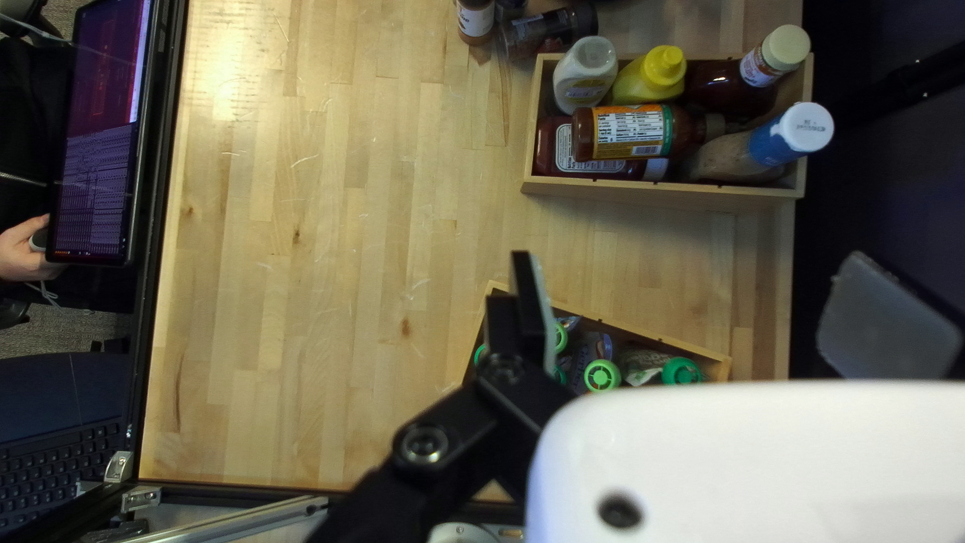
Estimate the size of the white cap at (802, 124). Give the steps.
Physical size ≈ 4.4 cm
Opposite edges: (786, 111), (827, 144)
Size in the image = √((827 - 786)² + (144 - 111)²) = 53 px
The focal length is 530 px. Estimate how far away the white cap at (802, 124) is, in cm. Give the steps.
Depth = focal length · physical size / size in the image = 530 · 4.4 / 53 = 44.0 cm
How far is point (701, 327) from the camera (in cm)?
63.2
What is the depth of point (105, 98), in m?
0.68
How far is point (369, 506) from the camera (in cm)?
9.3
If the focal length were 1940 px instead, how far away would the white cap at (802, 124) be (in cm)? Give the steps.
Depth = focal length · physical size / size in the image = 1940 · 4.4 / 53 = 161.1 cm
